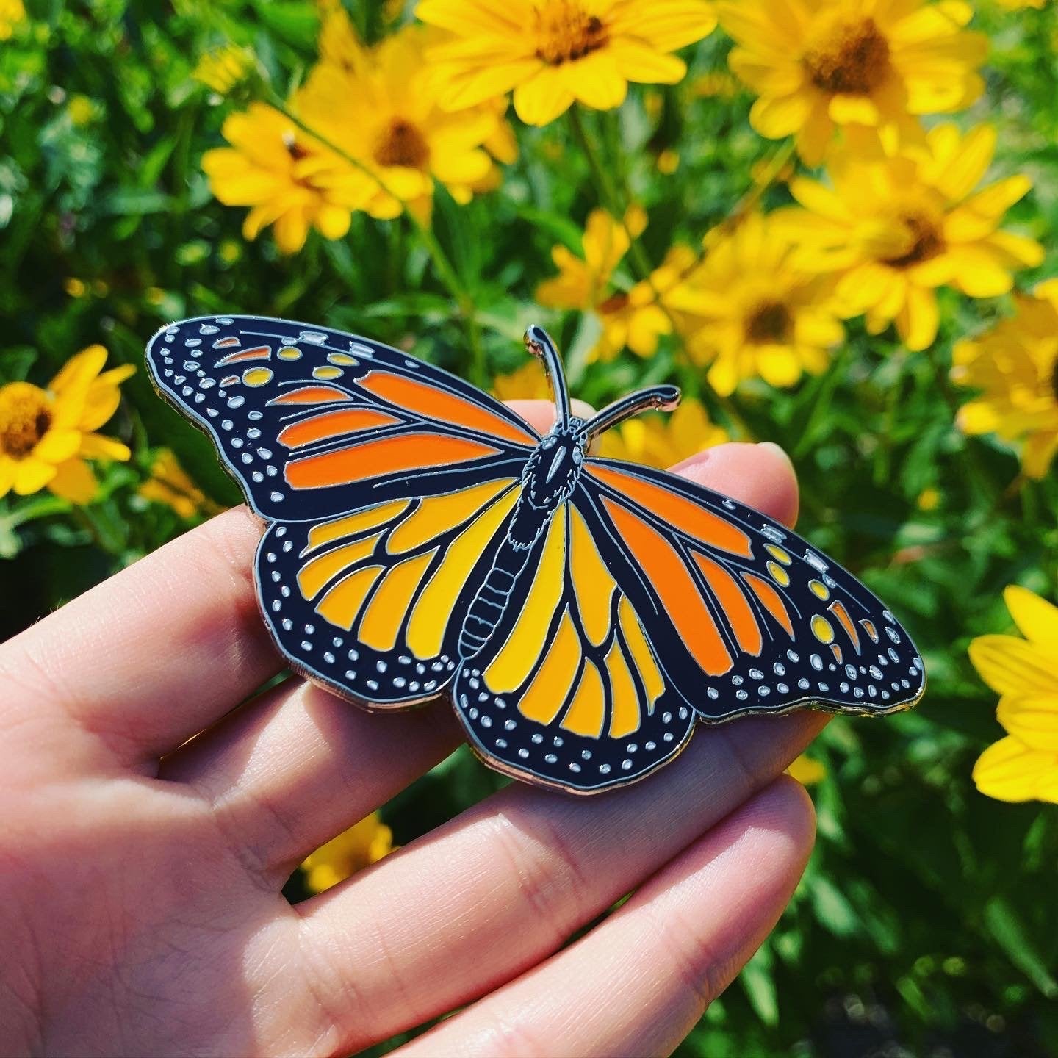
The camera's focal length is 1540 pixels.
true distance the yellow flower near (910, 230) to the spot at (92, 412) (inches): 8
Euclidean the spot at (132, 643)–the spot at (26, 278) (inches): 8
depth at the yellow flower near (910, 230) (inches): 15
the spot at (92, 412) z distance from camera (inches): 15
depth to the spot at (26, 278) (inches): 20
